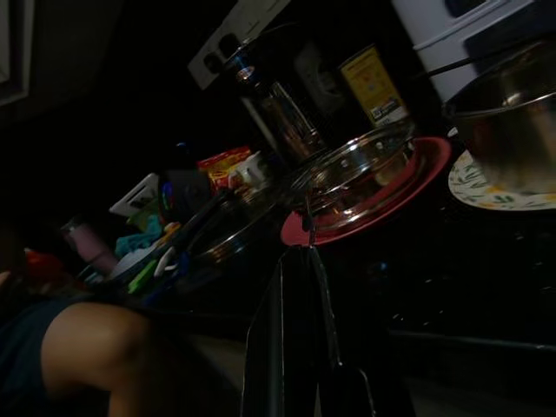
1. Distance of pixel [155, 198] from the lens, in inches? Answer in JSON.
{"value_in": 43.0}
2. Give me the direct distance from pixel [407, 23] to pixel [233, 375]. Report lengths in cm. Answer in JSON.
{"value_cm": 58.8}
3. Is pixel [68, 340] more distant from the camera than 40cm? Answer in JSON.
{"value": true}
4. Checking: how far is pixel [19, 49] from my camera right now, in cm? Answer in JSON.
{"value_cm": 83.4}
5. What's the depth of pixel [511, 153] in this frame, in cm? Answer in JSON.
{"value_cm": 23.0}
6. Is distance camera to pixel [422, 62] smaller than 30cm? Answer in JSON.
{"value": false}
